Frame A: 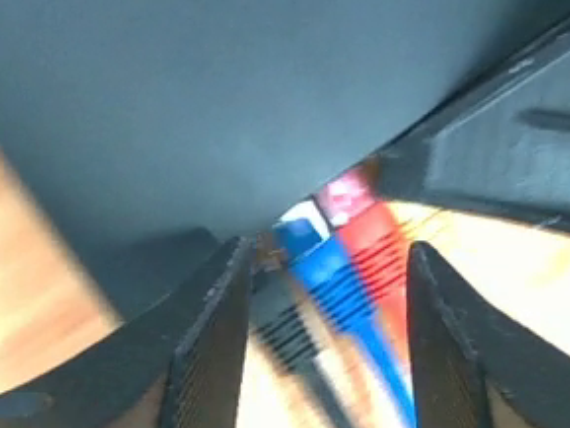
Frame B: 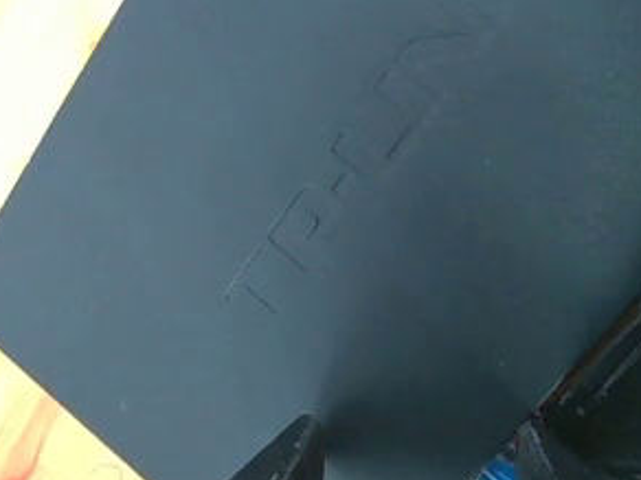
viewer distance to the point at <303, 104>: 14.5 cm
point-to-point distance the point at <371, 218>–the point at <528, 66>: 3.5 cm
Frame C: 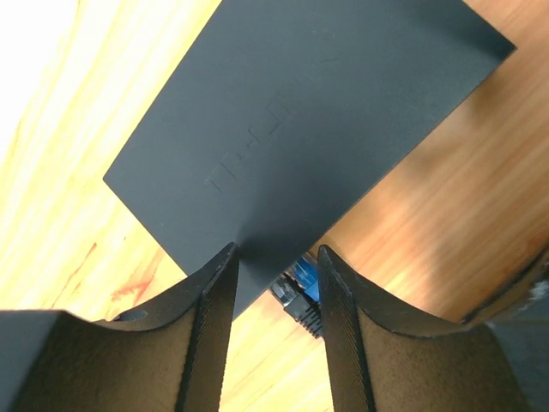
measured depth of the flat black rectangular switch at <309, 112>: 13.3 cm
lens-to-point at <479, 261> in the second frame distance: 13.7 cm
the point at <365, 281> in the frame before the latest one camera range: 14.5 cm
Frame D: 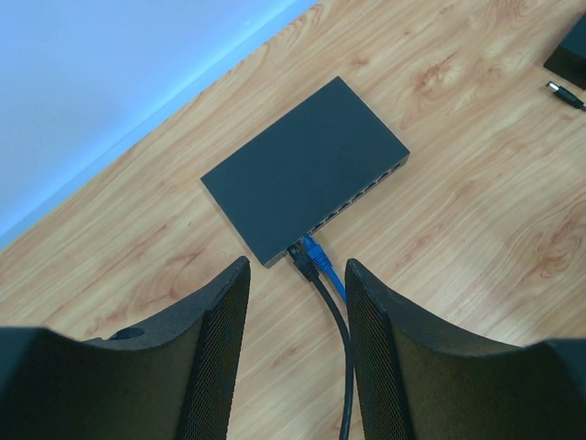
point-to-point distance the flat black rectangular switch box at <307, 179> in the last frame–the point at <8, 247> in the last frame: 31.3 cm
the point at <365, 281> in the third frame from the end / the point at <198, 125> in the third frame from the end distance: 3.9 cm
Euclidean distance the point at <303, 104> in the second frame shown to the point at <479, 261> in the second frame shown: 3.9 cm
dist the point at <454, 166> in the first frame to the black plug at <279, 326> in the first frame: 5.3 cm
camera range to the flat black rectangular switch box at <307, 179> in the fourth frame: 30.8 cm
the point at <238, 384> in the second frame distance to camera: 15.5 cm
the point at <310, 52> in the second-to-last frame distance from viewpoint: 13.0 cm
